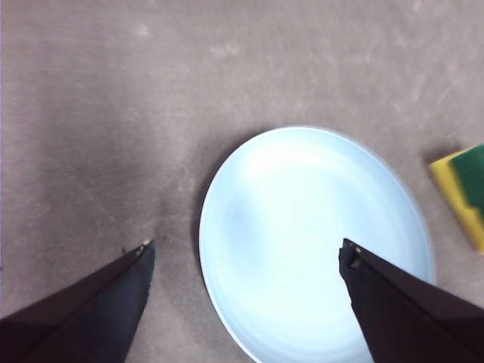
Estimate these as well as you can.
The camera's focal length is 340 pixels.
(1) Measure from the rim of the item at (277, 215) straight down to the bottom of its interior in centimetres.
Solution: 1.6
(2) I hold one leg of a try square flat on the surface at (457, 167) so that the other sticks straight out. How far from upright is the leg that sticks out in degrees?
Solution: 63
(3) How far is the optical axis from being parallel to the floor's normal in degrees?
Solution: 28
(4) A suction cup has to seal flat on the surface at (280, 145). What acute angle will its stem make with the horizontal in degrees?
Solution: 53
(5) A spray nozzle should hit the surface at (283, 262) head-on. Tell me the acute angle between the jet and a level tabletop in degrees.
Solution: 89
